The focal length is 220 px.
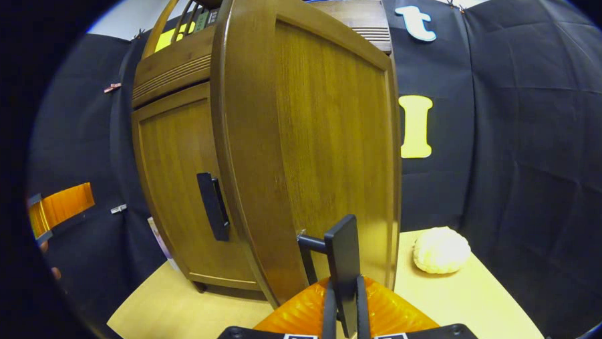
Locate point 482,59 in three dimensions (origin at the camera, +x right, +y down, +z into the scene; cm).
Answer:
(82.6, -64.6, 61.4)

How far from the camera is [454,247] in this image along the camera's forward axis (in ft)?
1.387

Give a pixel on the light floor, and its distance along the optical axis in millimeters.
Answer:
[483, 310], 243 millimeters

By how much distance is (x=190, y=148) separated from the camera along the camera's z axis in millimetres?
353

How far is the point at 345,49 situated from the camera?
0.610ft

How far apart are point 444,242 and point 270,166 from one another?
1.868ft

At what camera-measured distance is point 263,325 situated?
75mm

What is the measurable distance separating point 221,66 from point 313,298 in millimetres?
147

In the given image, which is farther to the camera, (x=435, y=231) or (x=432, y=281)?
(x=435, y=231)

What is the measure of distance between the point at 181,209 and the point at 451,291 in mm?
679

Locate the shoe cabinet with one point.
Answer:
[172,69]

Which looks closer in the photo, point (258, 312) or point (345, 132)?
point (345, 132)

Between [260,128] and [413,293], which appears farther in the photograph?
[413,293]

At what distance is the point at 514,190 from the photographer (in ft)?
1.820

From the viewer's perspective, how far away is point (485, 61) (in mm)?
603

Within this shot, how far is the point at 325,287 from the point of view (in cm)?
11.2

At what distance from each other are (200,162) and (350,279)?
33.3 cm

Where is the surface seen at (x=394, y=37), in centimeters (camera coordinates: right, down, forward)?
(37.8, -69.5, 72.7)

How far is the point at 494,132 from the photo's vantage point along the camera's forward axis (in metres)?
0.654
